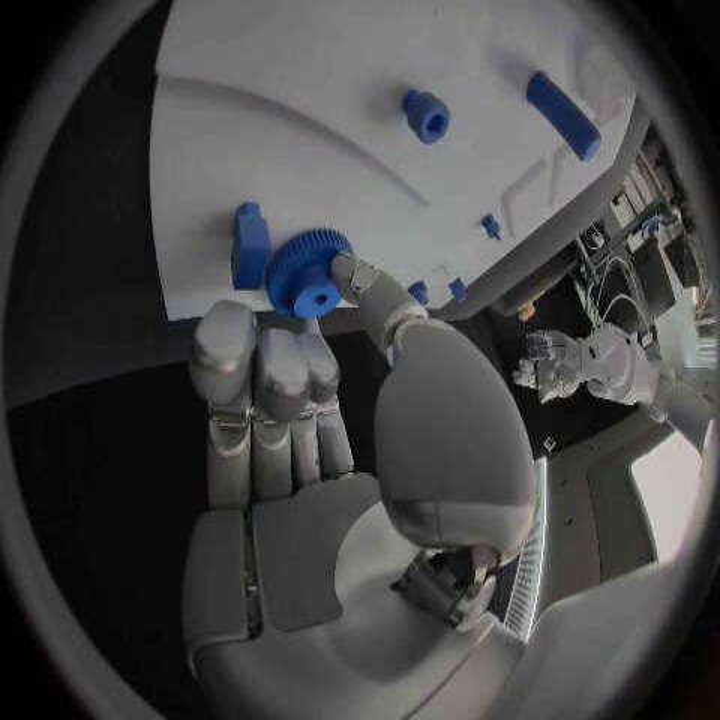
Input: Any gear in view? Answer yes or no.
Output: yes
Input: Find a blue block. Give the pixel, then the depth in inches.
Output: 251,245, 2.4 in
